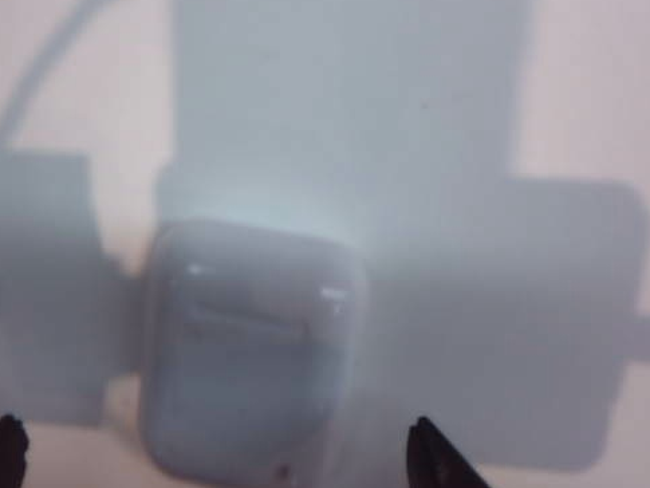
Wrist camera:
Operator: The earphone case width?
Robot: 4.4 cm
